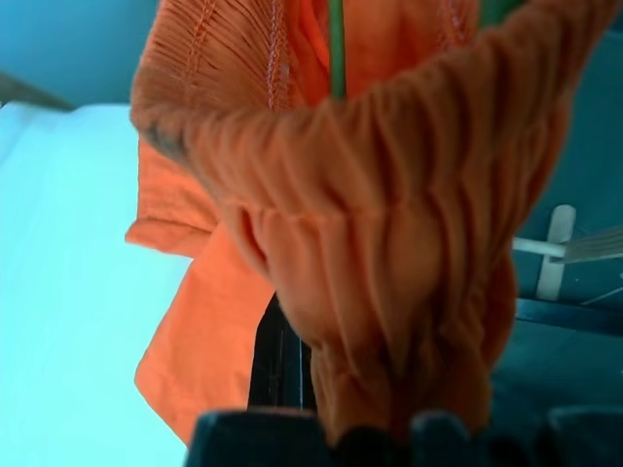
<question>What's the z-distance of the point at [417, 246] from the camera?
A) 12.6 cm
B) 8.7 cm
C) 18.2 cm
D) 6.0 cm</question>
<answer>B) 8.7 cm</answer>
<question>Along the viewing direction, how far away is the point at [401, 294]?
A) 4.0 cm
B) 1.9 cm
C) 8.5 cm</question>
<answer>C) 8.5 cm</answer>
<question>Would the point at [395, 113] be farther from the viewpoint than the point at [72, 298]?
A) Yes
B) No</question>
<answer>B) No</answer>
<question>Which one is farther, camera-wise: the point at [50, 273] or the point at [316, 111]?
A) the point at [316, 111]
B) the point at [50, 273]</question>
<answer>B) the point at [50, 273]</answer>
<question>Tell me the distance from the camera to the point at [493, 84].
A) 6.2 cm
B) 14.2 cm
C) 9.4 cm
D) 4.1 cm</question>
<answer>C) 9.4 cm</answer>
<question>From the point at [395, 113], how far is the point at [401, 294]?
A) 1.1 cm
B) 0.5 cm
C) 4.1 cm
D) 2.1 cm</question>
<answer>C) 4.1 cm</answer>
